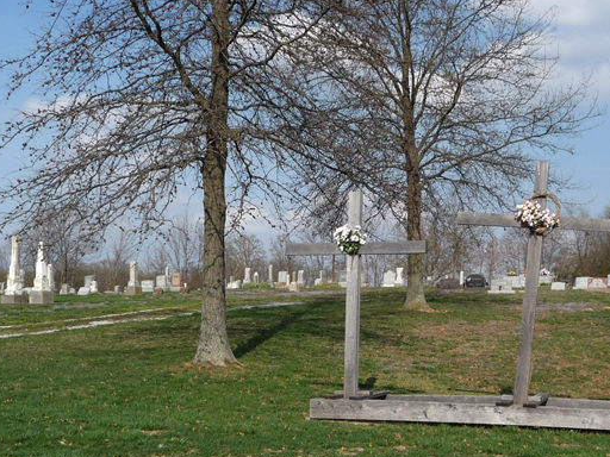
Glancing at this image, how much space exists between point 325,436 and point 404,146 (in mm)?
12872

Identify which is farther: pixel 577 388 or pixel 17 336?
pixel 17 336

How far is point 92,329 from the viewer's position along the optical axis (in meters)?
19.7

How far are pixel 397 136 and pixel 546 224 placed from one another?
6488 mm

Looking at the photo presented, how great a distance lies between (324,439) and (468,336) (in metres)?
9.72

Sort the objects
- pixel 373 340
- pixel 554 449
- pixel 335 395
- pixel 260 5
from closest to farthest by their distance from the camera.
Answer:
pixel 554 449 → pixel 335 395 → pixel 260 5 → pixel 373 340

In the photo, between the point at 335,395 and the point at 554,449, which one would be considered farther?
the point at 335,395

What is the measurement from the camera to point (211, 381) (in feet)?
40.6

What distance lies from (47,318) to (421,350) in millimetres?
13299

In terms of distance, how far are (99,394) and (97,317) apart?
13615 mm

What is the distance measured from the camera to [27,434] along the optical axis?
342 inches

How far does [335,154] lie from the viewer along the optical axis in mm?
12903

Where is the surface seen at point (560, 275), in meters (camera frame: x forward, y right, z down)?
(57.95, 19.40, 3.57)

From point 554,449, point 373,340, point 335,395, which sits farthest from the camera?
point 373,340

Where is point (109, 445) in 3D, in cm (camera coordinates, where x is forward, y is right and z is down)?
(834, -204, 228)

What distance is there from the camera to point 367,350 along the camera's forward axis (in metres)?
16.0

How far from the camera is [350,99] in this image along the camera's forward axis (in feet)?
57.4

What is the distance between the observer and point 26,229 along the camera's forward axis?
472 inches

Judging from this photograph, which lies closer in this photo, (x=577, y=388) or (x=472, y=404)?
(x=472, y=404)

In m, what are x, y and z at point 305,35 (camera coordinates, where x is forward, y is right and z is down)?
(12.66, 0.02, -3.15)

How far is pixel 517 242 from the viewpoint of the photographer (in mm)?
67671

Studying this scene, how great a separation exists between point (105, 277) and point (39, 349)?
6042cm

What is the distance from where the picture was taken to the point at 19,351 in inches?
637
